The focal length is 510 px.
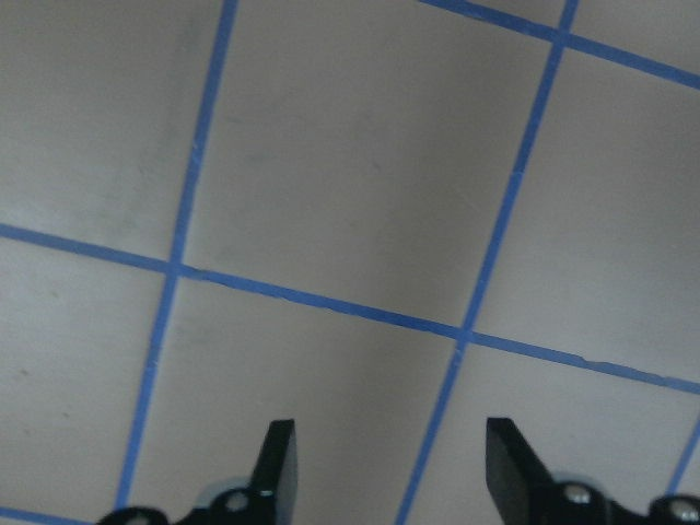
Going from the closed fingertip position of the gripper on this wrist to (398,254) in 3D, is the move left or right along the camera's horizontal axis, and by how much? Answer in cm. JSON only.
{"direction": "right", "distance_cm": 2.5}

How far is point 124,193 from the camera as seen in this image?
0.375 metres

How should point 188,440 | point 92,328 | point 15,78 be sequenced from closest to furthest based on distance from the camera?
point 15,78 → point 92,328 → point 188,440

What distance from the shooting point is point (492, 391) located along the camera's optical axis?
0.432 meters

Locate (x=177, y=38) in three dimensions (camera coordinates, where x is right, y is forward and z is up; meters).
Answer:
(-0.122, 0.356, 0.157)

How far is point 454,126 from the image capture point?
0.383 m

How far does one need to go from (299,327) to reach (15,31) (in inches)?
11.41

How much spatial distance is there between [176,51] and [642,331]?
0.430 m

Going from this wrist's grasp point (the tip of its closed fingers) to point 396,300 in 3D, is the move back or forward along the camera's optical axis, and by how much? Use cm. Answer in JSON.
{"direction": "forward", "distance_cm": 24.8}

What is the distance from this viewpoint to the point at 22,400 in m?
0.403

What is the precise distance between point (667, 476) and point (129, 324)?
49.1 cm

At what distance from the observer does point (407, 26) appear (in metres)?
0.366

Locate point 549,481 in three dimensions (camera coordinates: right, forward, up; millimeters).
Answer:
(45, 115, -50)

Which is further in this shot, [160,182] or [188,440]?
[188,440]

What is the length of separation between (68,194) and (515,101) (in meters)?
0.339

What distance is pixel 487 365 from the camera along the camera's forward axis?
427mm

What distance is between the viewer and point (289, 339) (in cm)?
40.9

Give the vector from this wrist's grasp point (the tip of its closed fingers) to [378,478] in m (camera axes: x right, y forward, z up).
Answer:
(0.011, 0.282, -0.130)

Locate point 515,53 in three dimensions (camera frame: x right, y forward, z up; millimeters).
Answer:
(121, 375, 155)

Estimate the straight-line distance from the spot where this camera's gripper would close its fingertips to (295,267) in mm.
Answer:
249

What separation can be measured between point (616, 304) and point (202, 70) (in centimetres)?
37.4

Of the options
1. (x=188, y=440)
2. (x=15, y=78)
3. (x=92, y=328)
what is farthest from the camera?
(x=188, y=440)

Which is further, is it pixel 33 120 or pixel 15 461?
pixel 15 461

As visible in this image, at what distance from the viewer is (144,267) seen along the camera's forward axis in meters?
0.388

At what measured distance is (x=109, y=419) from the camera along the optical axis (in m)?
0.411

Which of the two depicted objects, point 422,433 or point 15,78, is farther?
point 422,433

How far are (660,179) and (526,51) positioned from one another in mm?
150
